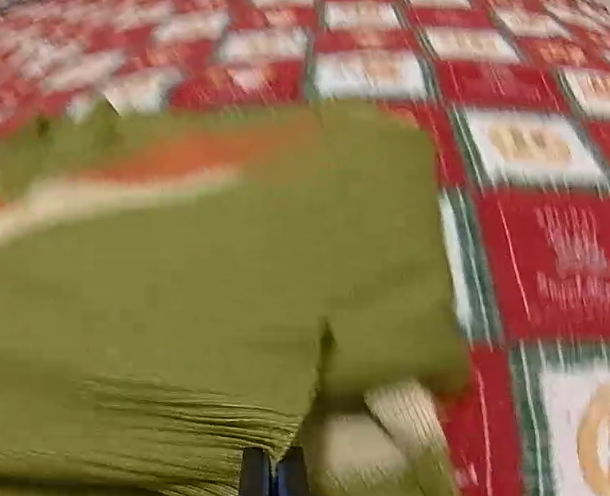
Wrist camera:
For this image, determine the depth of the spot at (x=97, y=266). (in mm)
197 millimetres.
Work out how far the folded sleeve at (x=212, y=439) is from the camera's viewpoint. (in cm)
13.1 centimetres.
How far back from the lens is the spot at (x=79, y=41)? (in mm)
569 millimetres.
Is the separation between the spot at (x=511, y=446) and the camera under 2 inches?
No.
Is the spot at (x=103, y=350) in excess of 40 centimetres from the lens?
No.
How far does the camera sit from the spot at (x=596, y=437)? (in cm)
13.2 centimetres.
